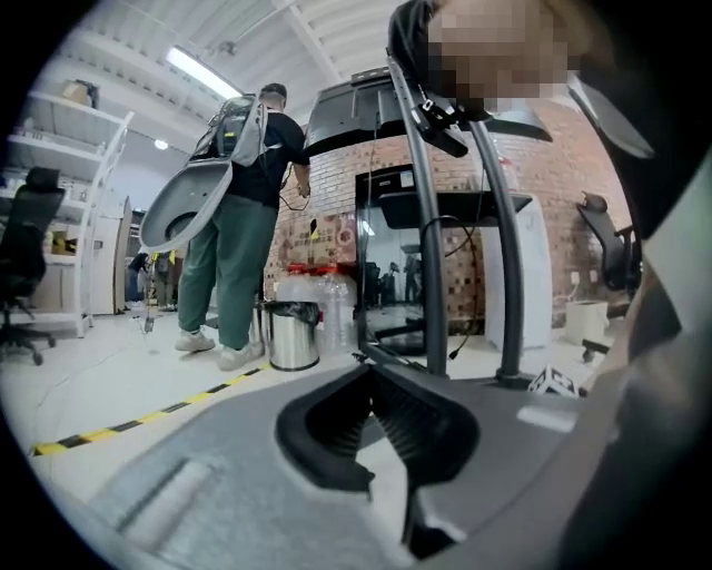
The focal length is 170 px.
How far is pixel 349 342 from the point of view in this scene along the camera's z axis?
0.87 metres

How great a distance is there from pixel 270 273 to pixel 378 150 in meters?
1.54

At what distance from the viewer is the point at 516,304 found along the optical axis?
0.936 feet

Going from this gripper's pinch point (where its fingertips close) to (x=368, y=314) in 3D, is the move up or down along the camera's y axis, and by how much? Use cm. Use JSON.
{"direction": "down", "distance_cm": 9.9}

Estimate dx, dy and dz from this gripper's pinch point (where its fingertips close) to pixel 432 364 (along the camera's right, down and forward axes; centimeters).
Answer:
(15.7, 13.4, 23.9)

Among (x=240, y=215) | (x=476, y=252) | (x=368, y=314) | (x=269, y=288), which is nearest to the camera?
(x=240, y=215)

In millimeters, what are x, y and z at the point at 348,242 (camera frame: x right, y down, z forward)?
(-59, -209, 831)

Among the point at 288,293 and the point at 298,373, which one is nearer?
the point at 298,373

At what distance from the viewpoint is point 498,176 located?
0.30m

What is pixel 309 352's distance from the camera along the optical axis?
706 millimetres

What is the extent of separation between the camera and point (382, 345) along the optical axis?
2.555 feet

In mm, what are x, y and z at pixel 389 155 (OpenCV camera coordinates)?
(258, -1130, 1259)

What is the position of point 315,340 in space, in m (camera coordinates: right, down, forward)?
(-0.212, 0.267, 0.753)

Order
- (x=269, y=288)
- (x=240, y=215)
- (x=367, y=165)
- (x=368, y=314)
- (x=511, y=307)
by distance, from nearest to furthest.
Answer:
(x=511, y=307) → (x=240, y=215) → (x=368, y=314) → (x=367, y=165) → (x=269, y=288)

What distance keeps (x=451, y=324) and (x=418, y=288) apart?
0.52m

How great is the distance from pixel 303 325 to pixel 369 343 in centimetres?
32.8

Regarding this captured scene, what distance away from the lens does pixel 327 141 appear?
1.826 feet

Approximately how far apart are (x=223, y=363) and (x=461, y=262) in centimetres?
142.1

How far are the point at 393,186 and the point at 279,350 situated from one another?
0.93 meters

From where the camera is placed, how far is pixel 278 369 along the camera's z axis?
63.3 centimetres

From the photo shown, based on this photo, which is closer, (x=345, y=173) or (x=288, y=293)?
(x=288, y=293)

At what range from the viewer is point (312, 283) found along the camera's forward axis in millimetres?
878

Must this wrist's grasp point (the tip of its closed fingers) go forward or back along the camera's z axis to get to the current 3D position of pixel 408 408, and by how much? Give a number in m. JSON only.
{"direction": "back", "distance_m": 0.039}

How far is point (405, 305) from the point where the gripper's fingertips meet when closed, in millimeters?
680

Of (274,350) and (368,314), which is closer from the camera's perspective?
(274,350)

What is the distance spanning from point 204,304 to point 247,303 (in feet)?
1.00

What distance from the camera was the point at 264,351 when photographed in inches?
30.49
